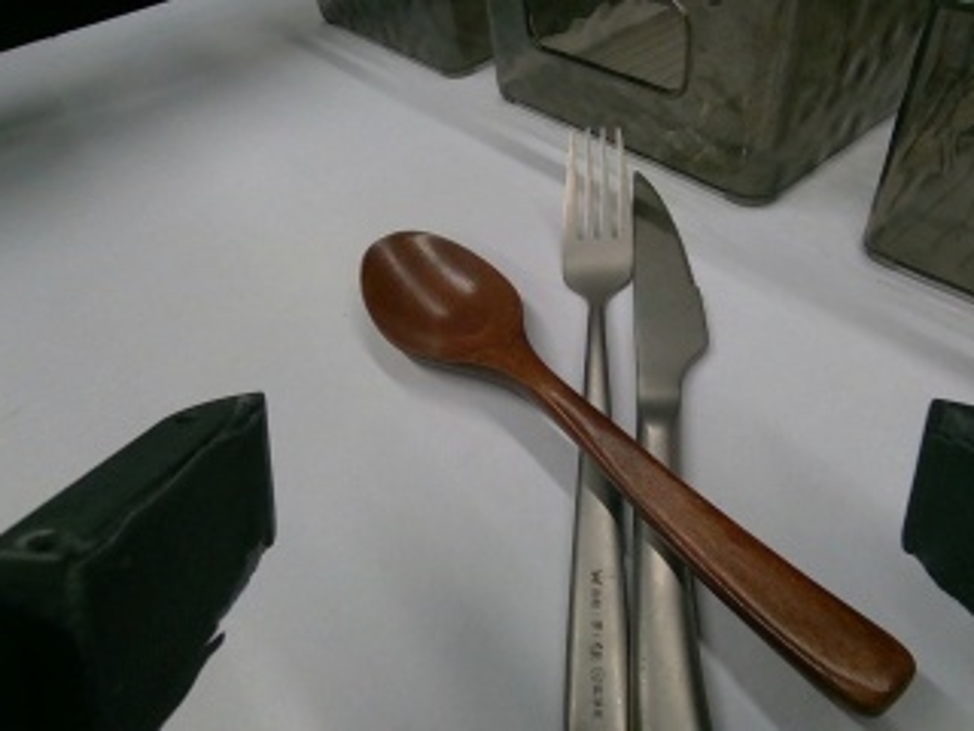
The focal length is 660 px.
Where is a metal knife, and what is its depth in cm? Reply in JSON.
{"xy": [680, 692], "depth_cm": 12.6}
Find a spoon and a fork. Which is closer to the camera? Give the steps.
Spoon: pixel (445, 312), depth ≈ 18.9 cm
Fork: pixel (598, 202), depth ≈ 24.3 cm
Depths: 18.9 < 24.3
Closer to the camera: spoon
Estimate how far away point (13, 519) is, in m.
0.180
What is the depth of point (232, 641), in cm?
14.9
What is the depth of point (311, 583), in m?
0.155
